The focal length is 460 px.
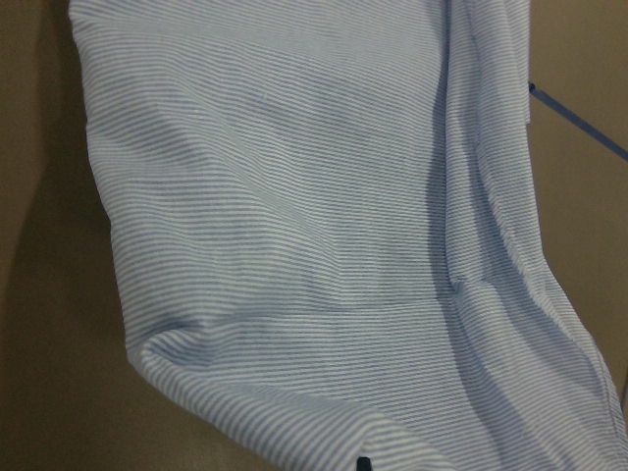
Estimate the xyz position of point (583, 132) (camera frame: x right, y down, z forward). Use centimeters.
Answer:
(25.9, -10.1, 43.8)

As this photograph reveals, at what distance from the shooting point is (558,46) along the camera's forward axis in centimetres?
41.6

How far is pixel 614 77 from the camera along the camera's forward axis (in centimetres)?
46.4

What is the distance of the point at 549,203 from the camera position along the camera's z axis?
1.361ft

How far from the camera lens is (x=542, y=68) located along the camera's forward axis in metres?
0.404

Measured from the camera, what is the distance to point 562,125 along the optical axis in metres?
0.421

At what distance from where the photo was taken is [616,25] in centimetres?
46.4

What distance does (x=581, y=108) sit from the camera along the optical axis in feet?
1.429

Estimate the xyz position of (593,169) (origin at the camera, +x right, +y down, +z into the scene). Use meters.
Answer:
(0.275, -0.068, 0.450)

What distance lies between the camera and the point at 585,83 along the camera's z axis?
0.438 metres

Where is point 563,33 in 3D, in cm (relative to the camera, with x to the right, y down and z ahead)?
(23.0, -18.9, 42.0)

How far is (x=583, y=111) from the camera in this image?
0.437 metres
